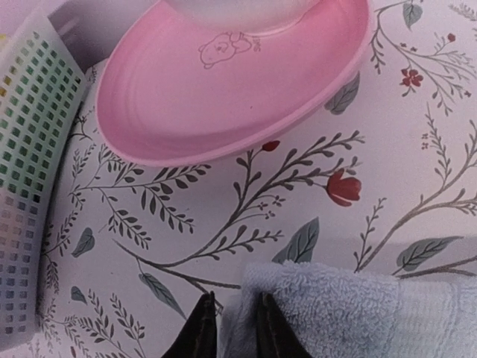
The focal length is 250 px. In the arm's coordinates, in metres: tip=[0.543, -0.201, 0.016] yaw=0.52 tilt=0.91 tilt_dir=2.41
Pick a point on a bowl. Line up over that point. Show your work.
Bowl: at (261, 18)
Where the gripper would land: (237, 303)
Error right in the picture ≈ 0.024 m
Error up in the picture ≈ 0.134 m
Picture right, in the arm's axes = (cos(yaw), sin(yaw)) = (cos(0.52), sin(0.52)) = (0.868, 0.497)
Picture up, in the arm's axes = (-sin(yaw), cos(yaw)) = (-0.497, 0.868)
Move = error right × picture right + error up × picture up = 0.024 × (0.868, 0.497) + 0.134 × (-0.497, 0.868) = (-0.046, 0.128) m
Goal = tip + move = (0.543, -0.201) + (-0.046, 0.128) = (0.497, -0.073) m
Length of the move = √((-0.046)² + 0.128²) = 0.136 m
Already lined up (within 0.02 m)? 0.136 ≥ 0.02, so no
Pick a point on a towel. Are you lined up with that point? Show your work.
Towel: at (343, 313)
Where the gripper would land: (237, 303)
Error right in the picture ≈ 0.042 m
Error up in the picture ≈ -0.005 m
Picture right, in the arm's axes = (cos(yaw), sin(yaw)) = (cos(0.52), sin(0.52)) = (0.868, 0.497)
Picture up, in the arm's axes = (-sin(yaw), cos(yaw)) = (-0.497, 0.868)
Move = error right × picture right + error up × picture up = 0.042 × (0.868, 0.497) + (-0.005) × (-0.497, 0.868) = (0.039, 0.017) m
Goal = tip + move = (0.543, -0.201) + (0.039, 0.017) = (0.582, -0.184) m
Length of the move = √(0.039² + 0.017²) = 0.043 m
Lined up (within 0.02 m)? 0.043 ≥ 0.02, so no
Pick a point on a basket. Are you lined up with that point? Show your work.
Basket: at (42, 80)
Where the gripper would land: (237, 303)
Error right in the picture ≈ -0.162 m
Error up in the picture ≈ 0.153 m
Picture right, in the arm's axes = (cos(yaw), sin(yaw)) = (cos(0.52), sin(0.52)) = (0.868, 0.497)
Picture up, in the arm's axes = (-sin(yaw), cos(yaw)) = (-0.497, 0.868)
Move = error right × picture right + error up × picture up = -0.162 × (0.868, 0.497) + 0.153 × (-0.497, 0.868) = (-0.217, 0.052) m
Goal = tip + move = (0.543, -0.201) + (-0.217, 0.052) = (0.326, -0.149) m
Length of the move = √((-0.217)² + 0.052²) = 0.223 m
Lined up (within 0.02 m)? 0.223 ≥ 0.02, so no
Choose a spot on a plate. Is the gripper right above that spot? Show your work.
Plate: at (191, 95)
Where the gripper would land: (237, 303)
Error right in the picture ≈ -0.034 m
Error up in the picture ≈ 0.120 m
Picture right, in the arm's axes = (cos(yaw), sin(yaw)) = (cos(0.52), sin(0.52)) = (0.868, 0.497)
Picture up, in the arm's axes = (-sin(yaw), cos(yaw)) = (-0.497, 0.868)
Move = error right × picture right + error up × picture up = -0.034 × (0.868, 0.497) + 0.120 × (-0.497, 0.868) = (-0.089, 0.087) m
Goal = tip + move = (0.543, -0.201) + (-0.089, 0.087) = (0.454, -0.114) m
Length of the move = √((-0.089)² + 0.087²) = 0.124 m
Lined up (within 0.02 m)? 0.124 ≥ 0.02, so no
